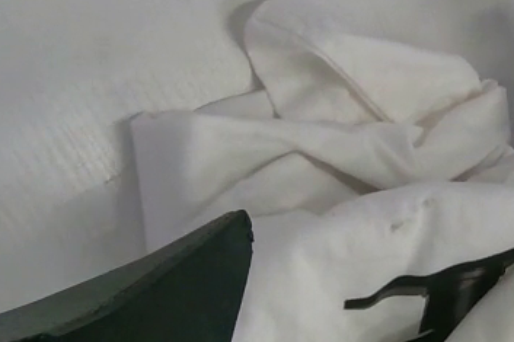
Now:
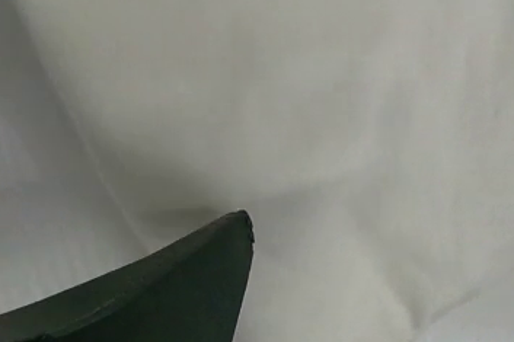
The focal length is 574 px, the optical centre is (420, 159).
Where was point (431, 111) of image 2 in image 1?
out of view
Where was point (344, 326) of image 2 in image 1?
out of view
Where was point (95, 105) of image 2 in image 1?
out of view
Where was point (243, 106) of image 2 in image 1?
out of view
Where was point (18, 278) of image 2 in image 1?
out of view
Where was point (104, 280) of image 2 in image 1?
on the gripper
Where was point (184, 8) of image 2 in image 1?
out of view
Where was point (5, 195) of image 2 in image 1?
out of view
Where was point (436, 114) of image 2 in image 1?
out of view
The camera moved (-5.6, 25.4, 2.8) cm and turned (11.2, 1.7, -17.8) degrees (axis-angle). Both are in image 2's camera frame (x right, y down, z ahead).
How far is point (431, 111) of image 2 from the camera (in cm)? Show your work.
Match in image 1: out of view, so can't triangulate
Depth by eye ≈ 20.4 cm
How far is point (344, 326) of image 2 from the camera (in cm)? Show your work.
Match in image 1: out of view, so can't triangulate
Depth by eye ≈ 20.8 cm
